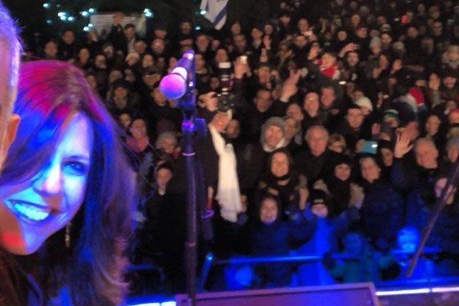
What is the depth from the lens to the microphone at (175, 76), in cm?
271.5
